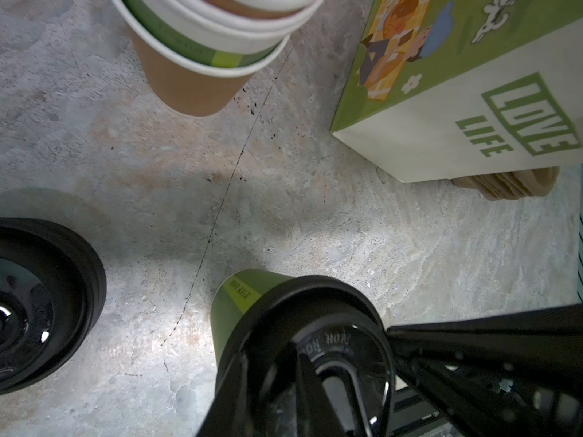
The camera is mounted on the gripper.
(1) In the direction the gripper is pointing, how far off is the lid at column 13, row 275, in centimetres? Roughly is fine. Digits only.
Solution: 4
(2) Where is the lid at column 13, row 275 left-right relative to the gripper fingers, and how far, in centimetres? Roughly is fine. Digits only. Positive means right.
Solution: -12
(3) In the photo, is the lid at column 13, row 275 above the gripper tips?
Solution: yes
